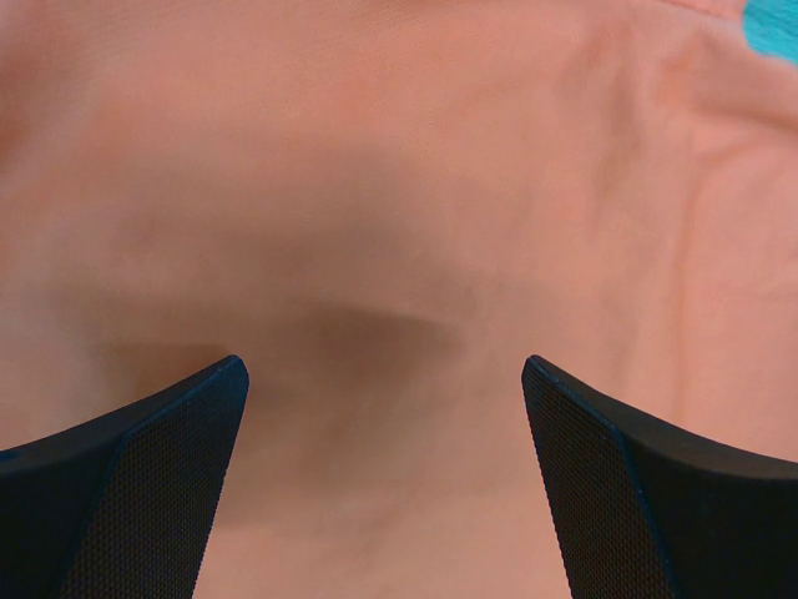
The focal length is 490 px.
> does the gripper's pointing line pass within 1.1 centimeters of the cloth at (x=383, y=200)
no
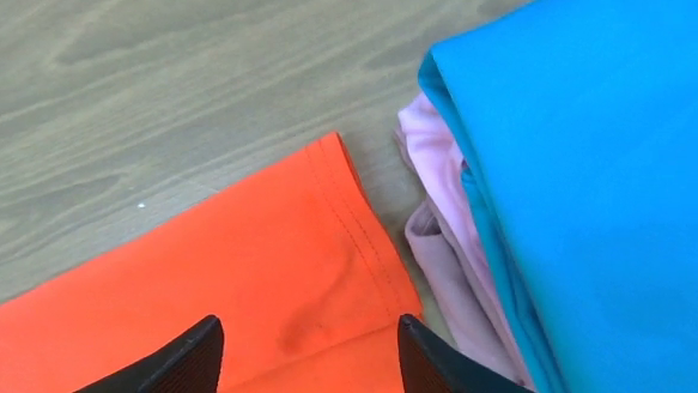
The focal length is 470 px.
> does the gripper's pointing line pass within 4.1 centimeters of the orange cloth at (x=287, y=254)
no
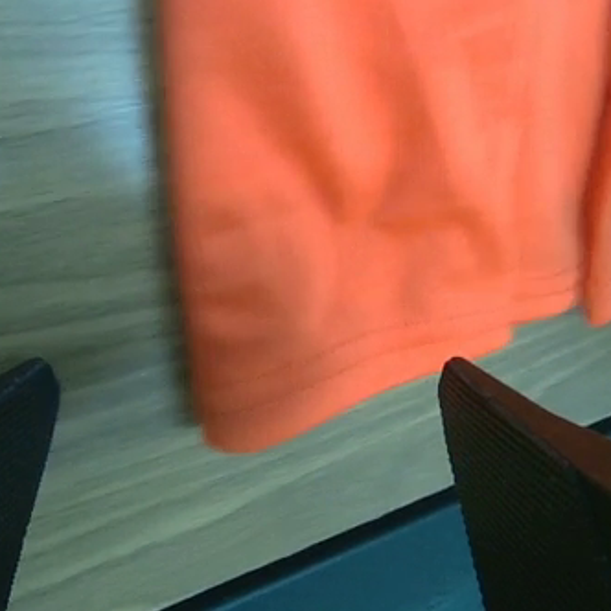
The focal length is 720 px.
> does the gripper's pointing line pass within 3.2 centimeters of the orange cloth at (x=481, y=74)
no
